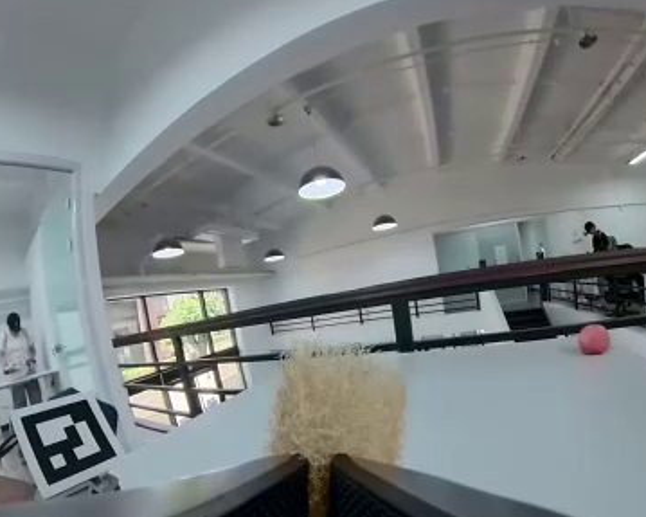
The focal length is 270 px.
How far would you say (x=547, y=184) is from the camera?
5.20 meters

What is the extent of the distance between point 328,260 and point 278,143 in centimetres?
342.8

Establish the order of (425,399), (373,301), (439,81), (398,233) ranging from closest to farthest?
1. (425,399)
2. (373,301)
3. (439,81)
4. (398,233)

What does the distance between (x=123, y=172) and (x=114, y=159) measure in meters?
0.22

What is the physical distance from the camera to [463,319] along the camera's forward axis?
548.1 cm

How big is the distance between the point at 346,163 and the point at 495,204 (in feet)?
11.43

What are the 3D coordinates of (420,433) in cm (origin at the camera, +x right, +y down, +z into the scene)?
(15.7, 27.0, 35.6)

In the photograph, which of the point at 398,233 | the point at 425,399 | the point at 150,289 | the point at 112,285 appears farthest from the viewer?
the point at 398,233

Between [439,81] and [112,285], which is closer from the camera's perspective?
[439,81]

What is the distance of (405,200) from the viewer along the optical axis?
6.46 meters

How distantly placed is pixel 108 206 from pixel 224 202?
3650 mm

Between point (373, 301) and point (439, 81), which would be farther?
point (439, 81)

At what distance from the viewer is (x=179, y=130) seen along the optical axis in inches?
62.04

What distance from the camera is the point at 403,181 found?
6.45m

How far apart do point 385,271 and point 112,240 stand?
19.268ft

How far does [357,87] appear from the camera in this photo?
3551 mm

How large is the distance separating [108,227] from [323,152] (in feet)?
13.47

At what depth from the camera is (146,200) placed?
4653 mm

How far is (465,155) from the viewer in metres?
5.76

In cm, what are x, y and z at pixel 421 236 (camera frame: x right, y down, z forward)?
(233.0, -56.5, 634.4)

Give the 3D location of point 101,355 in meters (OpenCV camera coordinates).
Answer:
(-1.645, 0.628, 1.591)

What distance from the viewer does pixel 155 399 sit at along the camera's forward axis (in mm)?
3308

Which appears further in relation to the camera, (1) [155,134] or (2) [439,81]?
(2) [439,81]
